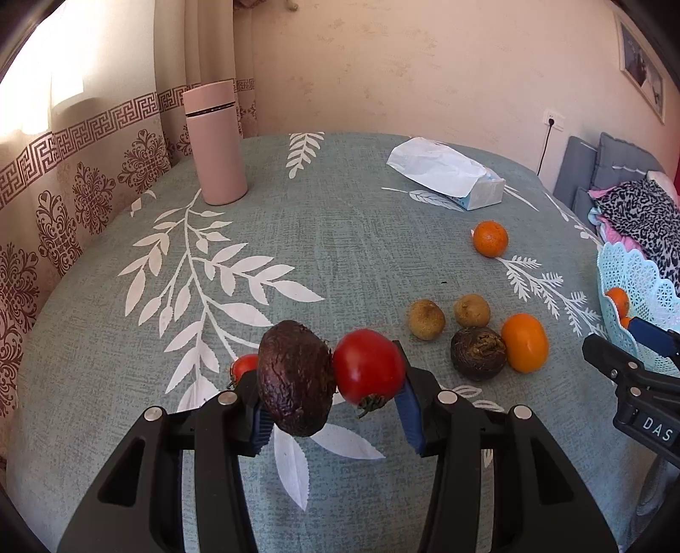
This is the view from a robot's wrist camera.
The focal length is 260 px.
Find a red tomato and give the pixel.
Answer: (368,366)
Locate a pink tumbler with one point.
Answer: (217,144)
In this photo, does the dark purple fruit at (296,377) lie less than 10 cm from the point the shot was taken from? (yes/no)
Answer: Yes.
